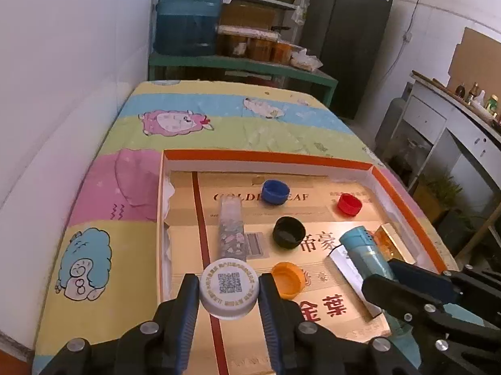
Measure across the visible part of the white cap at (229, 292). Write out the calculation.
True size ≈ 3.1 cm
Opposite edges: (229, 257), (229, 319)
Size in the image = 319 − 257 = 62 px
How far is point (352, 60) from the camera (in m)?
1.596
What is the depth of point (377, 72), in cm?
170.5
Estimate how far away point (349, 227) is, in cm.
25.7
